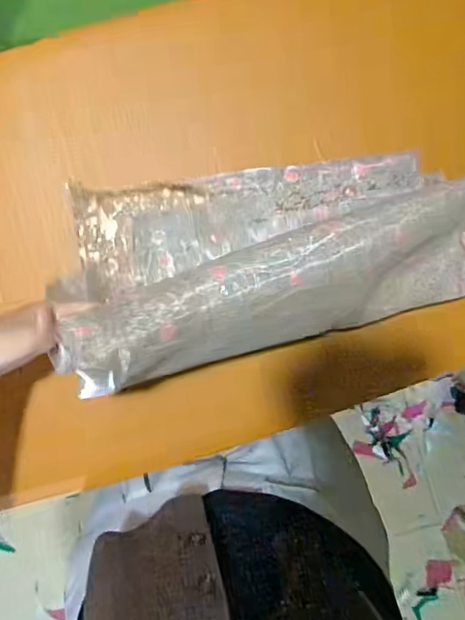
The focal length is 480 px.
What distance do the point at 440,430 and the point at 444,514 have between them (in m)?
0.200

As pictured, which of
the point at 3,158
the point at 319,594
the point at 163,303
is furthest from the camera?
the point at 3,158

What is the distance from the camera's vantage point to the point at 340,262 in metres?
0.380

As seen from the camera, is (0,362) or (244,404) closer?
(0,362)

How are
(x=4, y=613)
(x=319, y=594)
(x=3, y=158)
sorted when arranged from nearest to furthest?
1. (x=319, y=594)
2. (x=3, y=158)
3. (x=4, y=613)

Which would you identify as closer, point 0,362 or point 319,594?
point 0,362

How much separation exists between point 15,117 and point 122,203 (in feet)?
0.473

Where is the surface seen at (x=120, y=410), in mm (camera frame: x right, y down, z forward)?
(-118, 97, 502)

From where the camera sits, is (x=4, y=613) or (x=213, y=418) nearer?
(x=213, y=418)

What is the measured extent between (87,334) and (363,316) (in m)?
0.269

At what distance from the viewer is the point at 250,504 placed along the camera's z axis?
455mm

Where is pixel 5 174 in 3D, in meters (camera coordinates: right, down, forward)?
(-0.248, -0.151, 0.482)

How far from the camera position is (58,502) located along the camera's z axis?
1238mm

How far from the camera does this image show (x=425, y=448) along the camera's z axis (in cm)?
130.9

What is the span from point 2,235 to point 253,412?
0.338 m

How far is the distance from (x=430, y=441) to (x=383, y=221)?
3.474ft

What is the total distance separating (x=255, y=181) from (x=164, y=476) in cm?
33.2

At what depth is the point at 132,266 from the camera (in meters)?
0.497

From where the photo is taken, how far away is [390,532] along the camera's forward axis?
132.9cm

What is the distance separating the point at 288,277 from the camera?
357 millimetres

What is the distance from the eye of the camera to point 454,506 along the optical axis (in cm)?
131.2

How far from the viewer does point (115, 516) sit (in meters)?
0.510

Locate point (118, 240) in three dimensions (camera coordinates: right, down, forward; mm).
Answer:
(-126, -80, 503)
